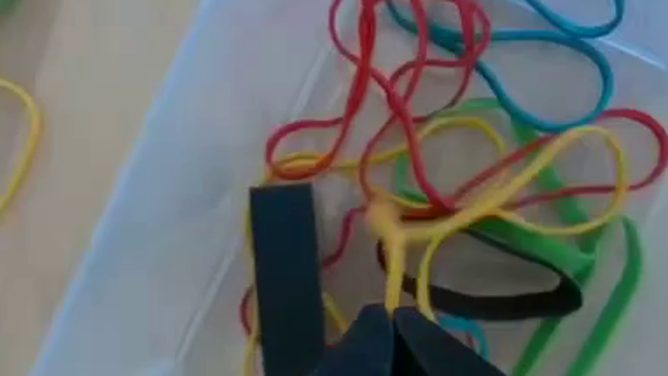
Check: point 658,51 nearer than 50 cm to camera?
Yes.
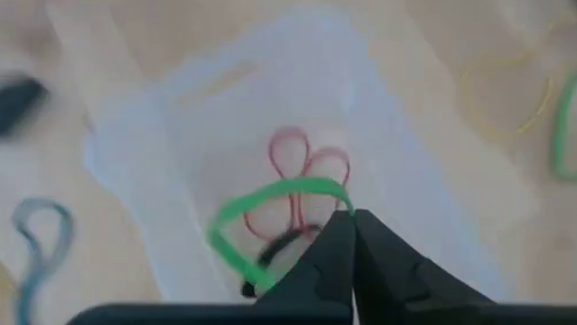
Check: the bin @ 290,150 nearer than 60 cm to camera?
Yes.
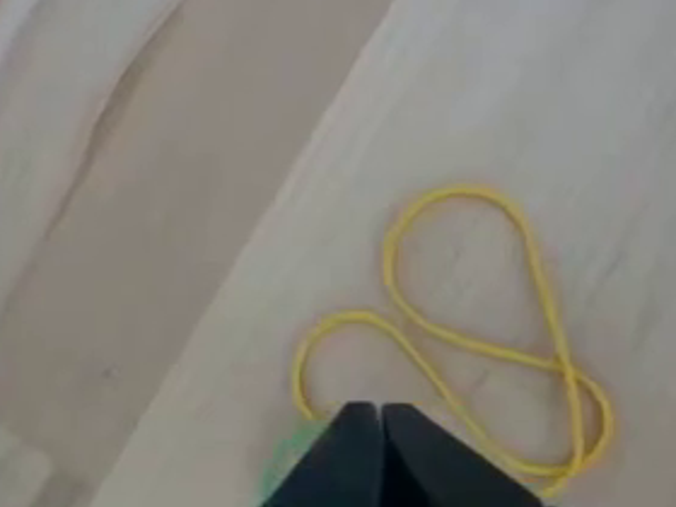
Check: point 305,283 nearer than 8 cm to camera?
No.
